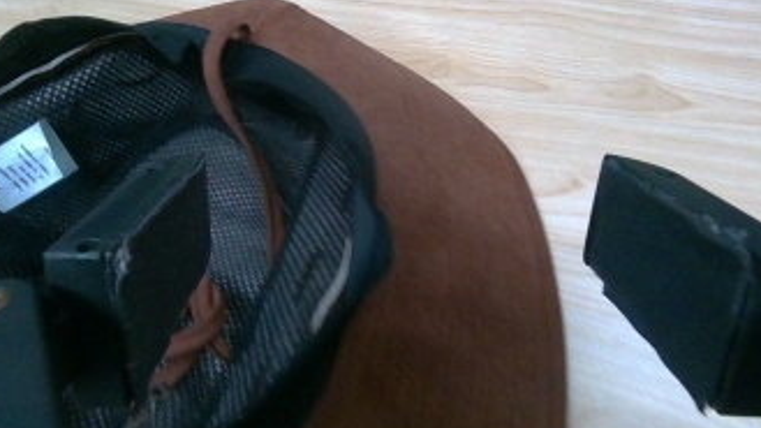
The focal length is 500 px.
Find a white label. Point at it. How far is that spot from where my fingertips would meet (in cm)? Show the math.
Where the fingertips would meet: pixel (388, 188), depth ≈ 11.2 cm
White label: pixel (15, 167), depth ≈ 21.9 cm
Ahead = object depth - fingertip depth = 21.9 - 11.2 = 10.7 cm
Right of the fingertips ≈ -15.5 cm
Down from the fingertips ≈ -0.3 cm
Total distance = √(ahead² + right² + down²) = √(10.7² + (-15.5)² + (-0.3)²) = 18.8 cm
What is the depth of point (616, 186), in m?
0.09
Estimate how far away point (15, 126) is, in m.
0.22
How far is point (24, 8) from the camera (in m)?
0.39
